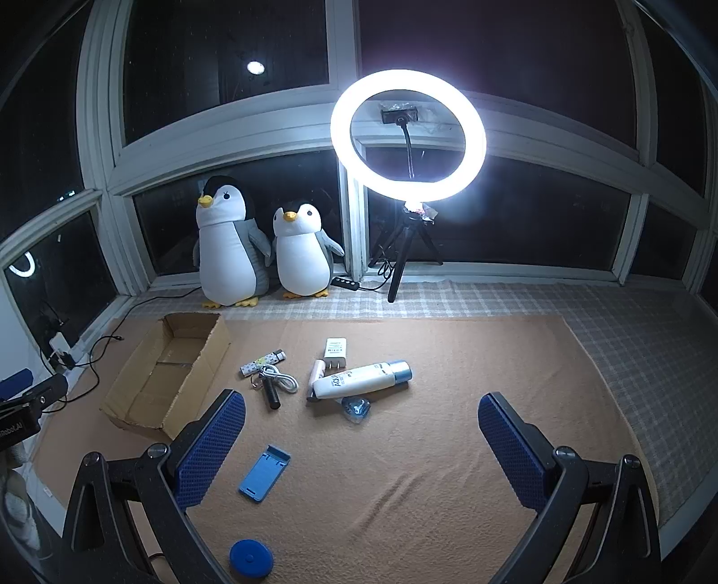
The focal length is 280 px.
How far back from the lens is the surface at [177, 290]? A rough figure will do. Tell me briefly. Around 69cm.
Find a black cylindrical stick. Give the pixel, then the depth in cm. [270, 395], 38cm
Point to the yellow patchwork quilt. I don't see the yellow patchwork quilt anywhere in the frame.
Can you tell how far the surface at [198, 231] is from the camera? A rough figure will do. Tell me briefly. I'd estimate 66cm.
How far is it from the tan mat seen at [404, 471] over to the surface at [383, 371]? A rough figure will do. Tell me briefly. Somewhere around 15cm.
